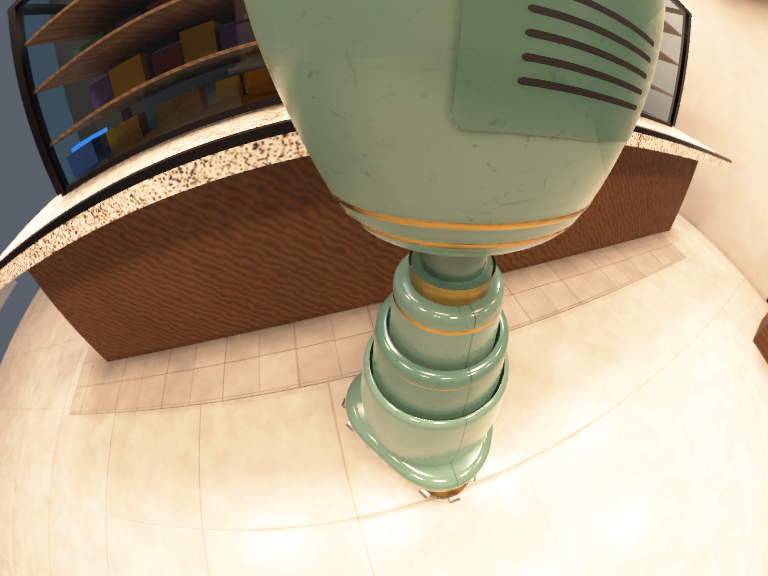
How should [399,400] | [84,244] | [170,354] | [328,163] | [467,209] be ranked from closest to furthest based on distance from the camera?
[467,209]
[328,163]
[399,400]
[84,244]
[170,354]

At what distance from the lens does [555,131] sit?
0.132 metres

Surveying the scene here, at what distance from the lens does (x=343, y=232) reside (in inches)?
42.93

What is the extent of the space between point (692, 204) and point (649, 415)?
112.31 inches

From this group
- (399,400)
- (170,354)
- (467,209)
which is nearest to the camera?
(467,209)

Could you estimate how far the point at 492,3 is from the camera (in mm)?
80

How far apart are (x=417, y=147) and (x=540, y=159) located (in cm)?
7.7

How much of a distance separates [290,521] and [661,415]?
5.226 ft

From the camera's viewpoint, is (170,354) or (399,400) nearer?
(399,400)

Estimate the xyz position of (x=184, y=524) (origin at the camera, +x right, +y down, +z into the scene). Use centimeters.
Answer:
(-75.3, 89.3, 66.6)

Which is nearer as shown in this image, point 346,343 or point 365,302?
point 346,343

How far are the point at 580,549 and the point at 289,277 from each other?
1.543 m

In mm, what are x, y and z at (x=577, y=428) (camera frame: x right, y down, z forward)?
(759, 551, 886)

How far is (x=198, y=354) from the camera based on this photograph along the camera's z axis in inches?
48.40

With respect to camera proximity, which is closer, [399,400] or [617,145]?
[617,145]

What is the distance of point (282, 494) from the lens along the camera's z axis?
807 mm

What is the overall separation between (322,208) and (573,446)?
51.01 inches

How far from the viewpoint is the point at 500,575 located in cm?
55.8

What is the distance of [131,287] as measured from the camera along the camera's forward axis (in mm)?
946

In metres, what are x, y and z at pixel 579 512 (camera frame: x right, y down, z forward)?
(0.688, 0.790, 0.654)

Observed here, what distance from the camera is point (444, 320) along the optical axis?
37.8cm

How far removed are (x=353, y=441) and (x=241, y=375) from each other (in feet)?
1.895

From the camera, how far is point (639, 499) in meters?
0.606
